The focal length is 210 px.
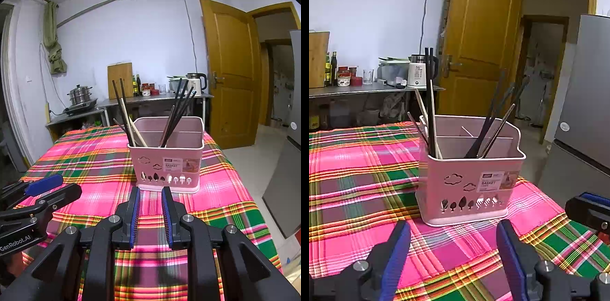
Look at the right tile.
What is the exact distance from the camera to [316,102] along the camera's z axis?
1256mm

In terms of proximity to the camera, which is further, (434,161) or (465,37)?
(465,37)

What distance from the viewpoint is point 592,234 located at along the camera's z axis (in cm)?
30.9

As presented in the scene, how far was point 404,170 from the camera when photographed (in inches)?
16.59

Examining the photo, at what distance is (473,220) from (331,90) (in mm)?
1264

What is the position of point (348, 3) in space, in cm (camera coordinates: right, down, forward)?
(-82.5, -116.8, 117.8)

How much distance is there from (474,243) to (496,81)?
6.161 feet

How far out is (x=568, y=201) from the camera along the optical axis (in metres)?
0.145

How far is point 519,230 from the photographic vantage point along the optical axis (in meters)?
0.310

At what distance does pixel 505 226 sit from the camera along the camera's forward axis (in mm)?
107

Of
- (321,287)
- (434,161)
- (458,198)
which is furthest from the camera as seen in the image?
(458,198)

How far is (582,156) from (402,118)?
137.5 centimetres

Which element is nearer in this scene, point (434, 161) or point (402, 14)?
point (434, 161)

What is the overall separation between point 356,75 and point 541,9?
2.826m

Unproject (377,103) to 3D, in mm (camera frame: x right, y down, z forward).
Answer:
(-654, -389, 1604)

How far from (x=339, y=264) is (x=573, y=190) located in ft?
3.806

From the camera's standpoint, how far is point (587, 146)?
0.970 metres

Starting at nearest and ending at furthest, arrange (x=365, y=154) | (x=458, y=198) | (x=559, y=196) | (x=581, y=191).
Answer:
(x=458, y=198), (x=365, y=154), (x=581, y=191), (x=559, y=196)

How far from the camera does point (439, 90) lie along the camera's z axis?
1.462m

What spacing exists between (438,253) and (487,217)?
108 mm

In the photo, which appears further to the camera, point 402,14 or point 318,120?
point 402,14

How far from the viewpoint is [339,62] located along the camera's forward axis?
1.343 m

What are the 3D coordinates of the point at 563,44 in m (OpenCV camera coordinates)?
(1.453, -1.501, 2.434)
